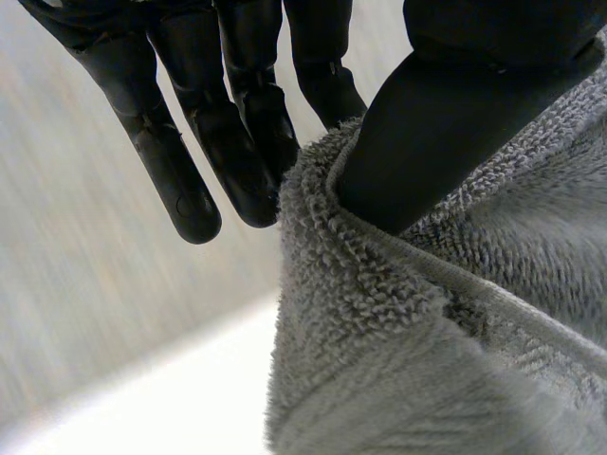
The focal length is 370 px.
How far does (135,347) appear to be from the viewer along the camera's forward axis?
54.3 centimetres

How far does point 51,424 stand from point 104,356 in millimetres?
114

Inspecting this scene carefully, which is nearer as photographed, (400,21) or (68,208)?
(68,208)

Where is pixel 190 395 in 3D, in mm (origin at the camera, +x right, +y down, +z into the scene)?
(-150, 217, 486)

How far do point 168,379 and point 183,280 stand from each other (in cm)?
14.8

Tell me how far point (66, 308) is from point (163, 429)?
220 mm

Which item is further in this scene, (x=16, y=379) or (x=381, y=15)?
(x=381, y=15)

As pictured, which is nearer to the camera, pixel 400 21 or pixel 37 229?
pixel 37 229

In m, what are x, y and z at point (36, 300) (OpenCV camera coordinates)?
(-0.364, 0.096, 0.501)

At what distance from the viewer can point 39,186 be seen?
490 millimetres

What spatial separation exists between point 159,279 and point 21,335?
191mm

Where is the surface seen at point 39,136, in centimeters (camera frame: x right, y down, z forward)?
(-34.8, -12.3, 48.4)

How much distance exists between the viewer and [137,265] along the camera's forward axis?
535mm

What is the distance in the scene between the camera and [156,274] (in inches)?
21.41

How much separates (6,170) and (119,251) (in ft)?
0.561

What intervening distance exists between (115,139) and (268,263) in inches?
11.13

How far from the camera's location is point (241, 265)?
57.9 centimetres

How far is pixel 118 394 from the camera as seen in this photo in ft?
1.775

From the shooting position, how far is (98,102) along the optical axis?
1.642 ft

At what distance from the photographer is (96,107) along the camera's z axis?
500mm

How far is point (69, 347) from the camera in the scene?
1.699ft
